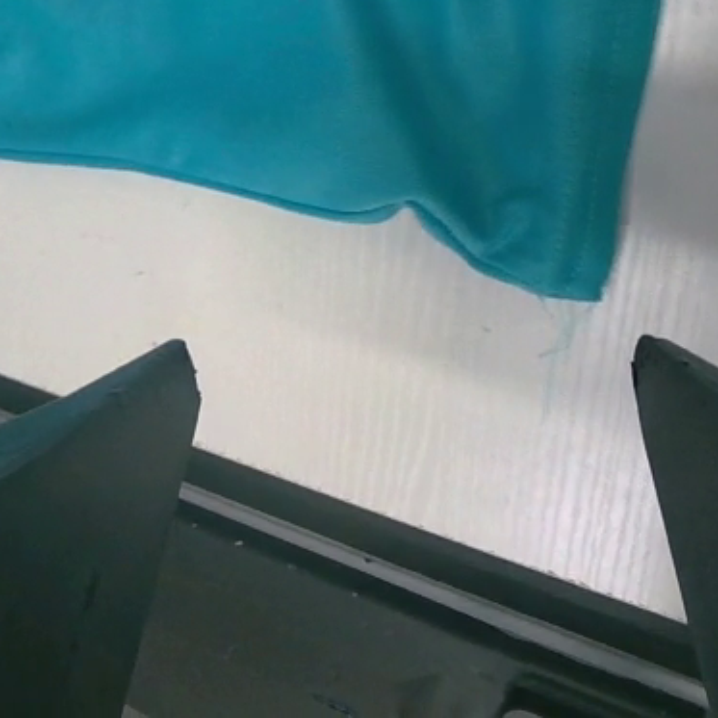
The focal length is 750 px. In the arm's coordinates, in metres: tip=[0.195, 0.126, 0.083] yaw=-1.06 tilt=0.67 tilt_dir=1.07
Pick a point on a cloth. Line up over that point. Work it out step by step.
Cloth: pixel (351, 6)
Spot straight below the gripper: (511, 250)
Offset right in the picture: about -0.049 m
Offset up in the picture: about 0.065 m
Picture right, in the arm's axes = (cos(yaw), sin(yaw)) = (cos(-1.06), sin(-1.06)) = (0.489, -0.872)
Picture up, in the arm's axes = (-sin(yaw), cos(yaw)) = (0.872, 0.489)
Move = offset right * picture right + offset up * picture up = -0.049 * (0.489, -0.872) + 0.065 * (0.872, 0.489) = (0.033, 0.075) m
New position = tip + move = (0.195, 0.126) + (0.033, 0.075) = (0.228, 0.201) m
Distance to move = sqrt(0.033^2 + 0.075^2) = 0.082 m
Already lined up (within 0.02 m)? 0.082 >= 0.02, so no
